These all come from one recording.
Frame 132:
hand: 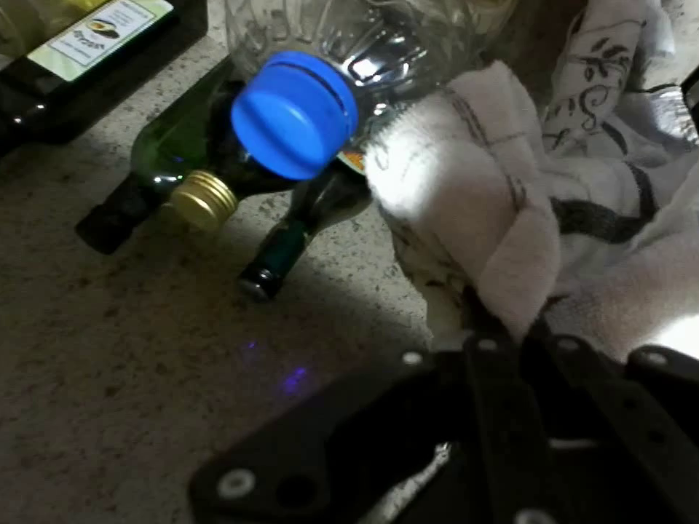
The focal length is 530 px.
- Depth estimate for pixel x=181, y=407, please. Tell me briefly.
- The scene depth at pixel x=181, y=407 is 40.2cm.
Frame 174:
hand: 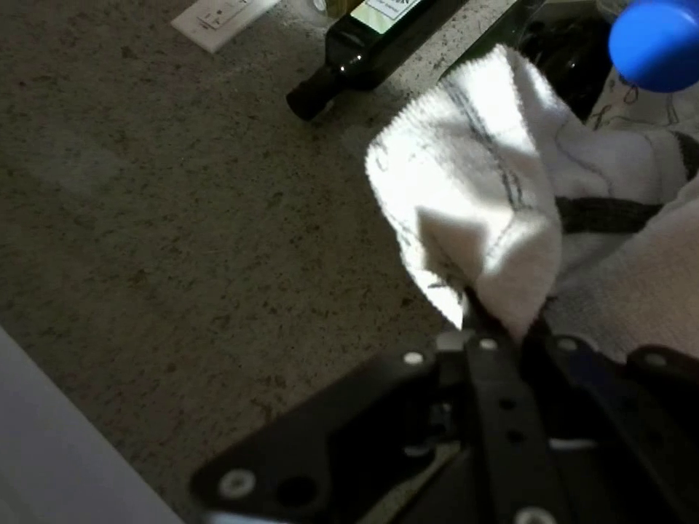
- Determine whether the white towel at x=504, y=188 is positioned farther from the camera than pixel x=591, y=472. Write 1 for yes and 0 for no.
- 1
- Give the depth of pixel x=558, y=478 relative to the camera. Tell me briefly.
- The distance from the camera to pixel x=558, y=478 is 7.5cm.
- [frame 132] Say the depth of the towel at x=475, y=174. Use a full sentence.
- The camera sees the towel at x=475, y=174 at a depth of 15.0cm.
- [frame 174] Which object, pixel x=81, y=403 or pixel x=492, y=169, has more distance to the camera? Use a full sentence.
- Between pixel x=81, y=403 and pixel x=492, y=169, the one lying at greater depth is pixel x=81, y=403.
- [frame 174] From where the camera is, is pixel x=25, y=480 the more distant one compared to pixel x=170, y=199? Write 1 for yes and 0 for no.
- 0
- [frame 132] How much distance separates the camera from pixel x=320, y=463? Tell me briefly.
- The distance from the camera to pixel x=320, y=463 is 9.2cm.
